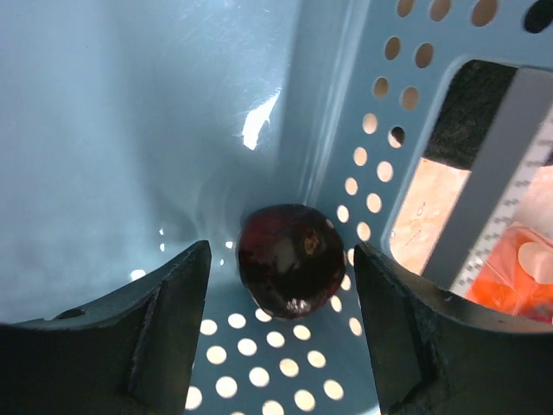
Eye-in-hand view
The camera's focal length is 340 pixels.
How far is the light blue basket at x=388, y=104 from where the picture was taken? I need it in metres.
Answer:
I'd say 0.130 meters.
From the camera, how far is the surface at x=208, y=199? I need it in metres.
Answer:
It's about 0.148 meters away.
Say the depth of the surface at x=219, y=99. I need it in metres.
Answer:
The camera is 0.128 meters from the surface at x=219, y=99.
